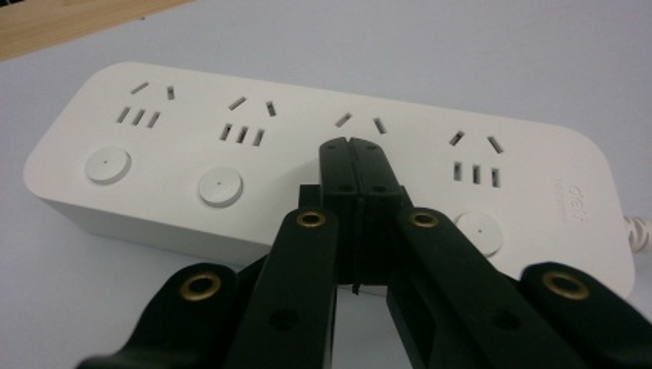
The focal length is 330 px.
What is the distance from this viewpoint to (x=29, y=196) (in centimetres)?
14.8

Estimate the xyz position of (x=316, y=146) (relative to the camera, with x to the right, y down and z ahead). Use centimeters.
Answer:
(-0.3, -1.3, 12.0)

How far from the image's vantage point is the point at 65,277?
0.130m

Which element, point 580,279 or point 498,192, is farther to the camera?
point 498,192

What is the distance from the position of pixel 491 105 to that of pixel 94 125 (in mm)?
182

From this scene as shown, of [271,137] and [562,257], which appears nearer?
[562,257]

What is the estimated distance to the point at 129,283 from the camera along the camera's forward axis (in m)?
0.128

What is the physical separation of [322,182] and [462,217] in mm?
48

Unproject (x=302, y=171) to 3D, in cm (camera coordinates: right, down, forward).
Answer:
(-0.8, -0.4, 11.5)

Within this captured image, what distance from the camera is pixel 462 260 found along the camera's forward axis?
0.212ft

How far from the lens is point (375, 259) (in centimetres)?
8.7

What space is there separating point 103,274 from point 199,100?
3.08 inches

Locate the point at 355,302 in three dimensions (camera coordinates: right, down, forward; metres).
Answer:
(0.012, 0.044, 0.124)

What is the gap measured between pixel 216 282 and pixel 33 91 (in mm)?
196

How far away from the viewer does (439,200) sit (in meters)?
0.109

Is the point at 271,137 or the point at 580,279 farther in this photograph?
the point at 271,137

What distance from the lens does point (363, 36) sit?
201 millimetres

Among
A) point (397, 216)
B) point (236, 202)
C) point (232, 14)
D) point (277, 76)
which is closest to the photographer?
point (397, 216)

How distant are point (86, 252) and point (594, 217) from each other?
7.31 inches

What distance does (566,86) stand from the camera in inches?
7.02

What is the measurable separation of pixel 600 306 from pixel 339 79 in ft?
0.508

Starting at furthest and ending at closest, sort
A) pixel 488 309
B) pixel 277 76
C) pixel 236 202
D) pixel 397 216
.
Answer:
pixel 277 76, pixel 236 202, pixel 397 216, pixel 488 309

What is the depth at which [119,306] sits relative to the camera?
12.4cm
